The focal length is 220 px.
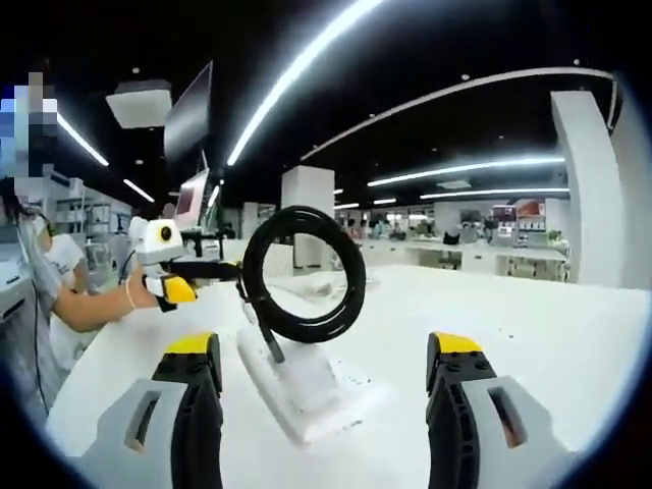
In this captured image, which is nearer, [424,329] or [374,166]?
[424,329]

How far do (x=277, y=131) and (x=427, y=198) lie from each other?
356.4cm

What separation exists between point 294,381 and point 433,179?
520.0cm

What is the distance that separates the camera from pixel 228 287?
59.9 centimetres

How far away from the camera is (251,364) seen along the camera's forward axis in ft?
0.72

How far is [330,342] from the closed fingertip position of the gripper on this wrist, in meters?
0.20

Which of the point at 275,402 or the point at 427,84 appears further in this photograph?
the point at 427,84

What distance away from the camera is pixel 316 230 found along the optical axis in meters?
0.16

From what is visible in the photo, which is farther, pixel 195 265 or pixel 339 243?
pixel 195 265

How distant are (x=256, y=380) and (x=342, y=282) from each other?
41.2 centimetres

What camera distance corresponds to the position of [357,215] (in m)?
5.25

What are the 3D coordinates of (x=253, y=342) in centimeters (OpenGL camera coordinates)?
(-9.5, -13.2, -25.4)

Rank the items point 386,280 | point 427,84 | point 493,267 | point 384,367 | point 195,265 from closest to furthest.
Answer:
point 384,367, point 195,265, point 386,280, point 493,267, point 427,84

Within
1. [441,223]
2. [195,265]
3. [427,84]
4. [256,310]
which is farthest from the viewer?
[441,223]

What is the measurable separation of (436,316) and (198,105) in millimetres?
1078

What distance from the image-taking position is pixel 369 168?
495.4cm

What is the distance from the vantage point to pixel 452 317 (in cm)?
36.0

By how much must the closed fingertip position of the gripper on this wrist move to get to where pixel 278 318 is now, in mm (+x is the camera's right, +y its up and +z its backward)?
(-40, 8, -1)

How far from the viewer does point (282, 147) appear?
13.746 ft

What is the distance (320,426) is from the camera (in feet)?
0.45

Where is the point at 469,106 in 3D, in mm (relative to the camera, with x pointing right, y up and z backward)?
(2142, 2032, -2163)

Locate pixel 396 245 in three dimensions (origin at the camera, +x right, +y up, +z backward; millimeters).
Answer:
(994, -20, -2854)

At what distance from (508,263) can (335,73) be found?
10.333 ft

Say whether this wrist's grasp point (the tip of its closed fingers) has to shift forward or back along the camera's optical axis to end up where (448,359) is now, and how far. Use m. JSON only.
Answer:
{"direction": "back", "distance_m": 0.053}

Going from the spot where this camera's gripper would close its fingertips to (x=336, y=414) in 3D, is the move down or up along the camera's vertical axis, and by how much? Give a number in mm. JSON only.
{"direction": "down", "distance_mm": 89}

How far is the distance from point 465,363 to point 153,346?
1.201 feet

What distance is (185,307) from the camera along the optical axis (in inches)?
15.86
